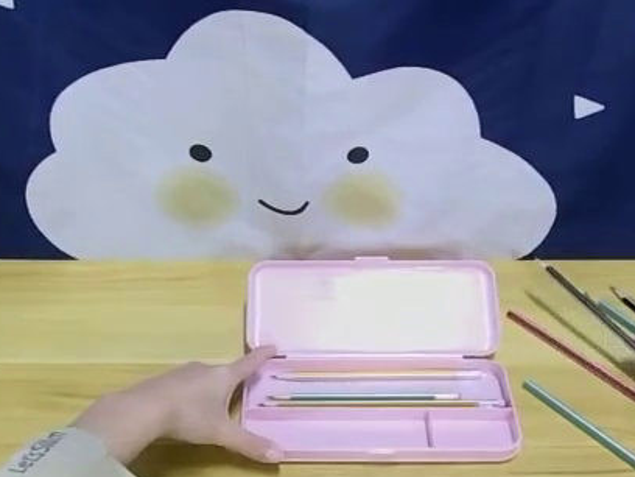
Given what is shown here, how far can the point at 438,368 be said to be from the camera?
0.565 metres

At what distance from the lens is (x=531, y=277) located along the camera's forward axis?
65.6 cm

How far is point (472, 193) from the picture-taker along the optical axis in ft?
2.061

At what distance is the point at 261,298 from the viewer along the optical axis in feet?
1.934

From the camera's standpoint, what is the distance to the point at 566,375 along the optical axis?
0.566 metres

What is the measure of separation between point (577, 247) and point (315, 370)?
279 mm

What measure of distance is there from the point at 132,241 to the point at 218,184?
0.366ft

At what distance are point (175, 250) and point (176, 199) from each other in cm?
6.2

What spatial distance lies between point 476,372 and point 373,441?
0.108 meters

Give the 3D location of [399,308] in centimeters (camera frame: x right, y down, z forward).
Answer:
(6.6, 6.3, 58.6)

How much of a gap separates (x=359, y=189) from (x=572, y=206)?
187mm

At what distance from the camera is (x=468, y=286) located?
59.5cm

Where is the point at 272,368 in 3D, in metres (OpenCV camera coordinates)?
(-0.035, 0.113, 0.566)

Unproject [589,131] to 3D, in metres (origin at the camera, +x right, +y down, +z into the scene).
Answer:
(0.217, -0.094, 0.593)

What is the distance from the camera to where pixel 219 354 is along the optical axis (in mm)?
575

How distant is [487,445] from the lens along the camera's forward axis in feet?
1.696

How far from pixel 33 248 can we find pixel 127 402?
0.974ft

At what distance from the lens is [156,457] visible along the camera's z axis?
0.515 meters
